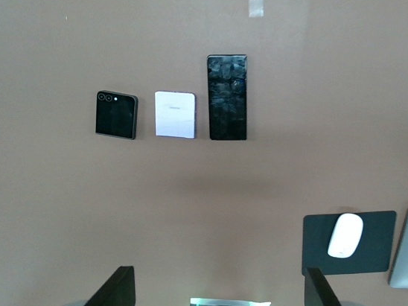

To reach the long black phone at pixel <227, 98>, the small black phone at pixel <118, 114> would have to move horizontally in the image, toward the right.
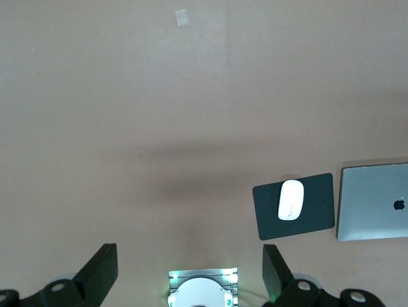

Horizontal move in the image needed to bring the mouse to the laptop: right.
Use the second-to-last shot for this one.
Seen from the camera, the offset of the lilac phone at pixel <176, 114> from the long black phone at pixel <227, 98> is 9.8 cm to the left, 2.9 cm down and 1.1 cm forward.
